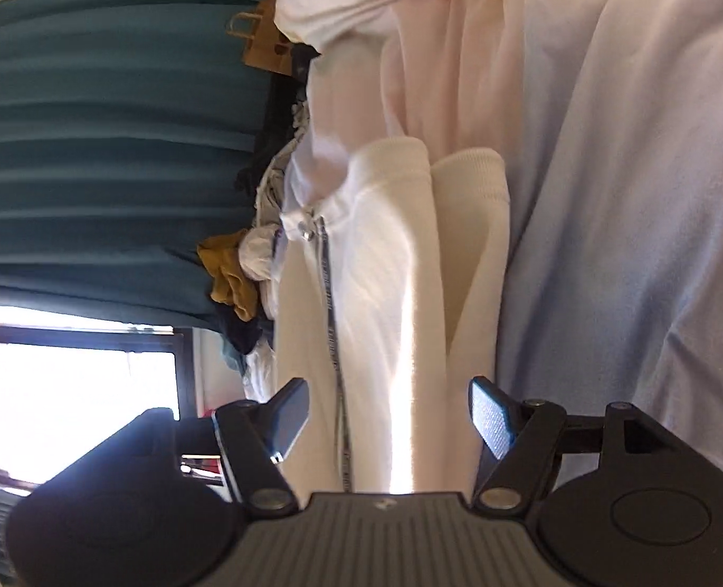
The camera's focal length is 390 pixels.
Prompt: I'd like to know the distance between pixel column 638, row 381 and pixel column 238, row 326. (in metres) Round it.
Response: 1.17 m.

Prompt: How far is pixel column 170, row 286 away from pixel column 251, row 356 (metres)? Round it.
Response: 0.40 m.

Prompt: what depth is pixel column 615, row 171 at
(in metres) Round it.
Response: 0.12 m.

